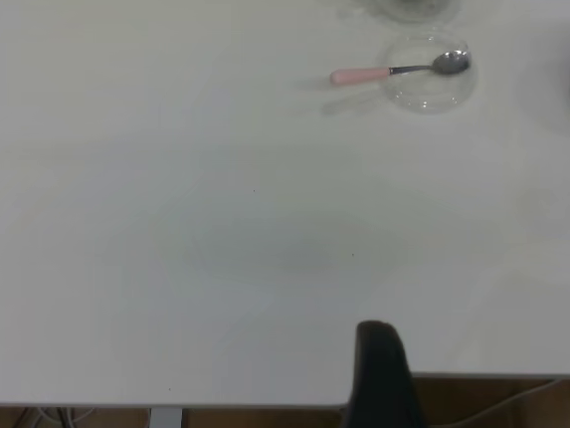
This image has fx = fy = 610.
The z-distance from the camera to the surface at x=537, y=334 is 46.3 cm.
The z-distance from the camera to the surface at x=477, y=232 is 50.1 cm.
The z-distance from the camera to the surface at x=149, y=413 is 115.4 cm.
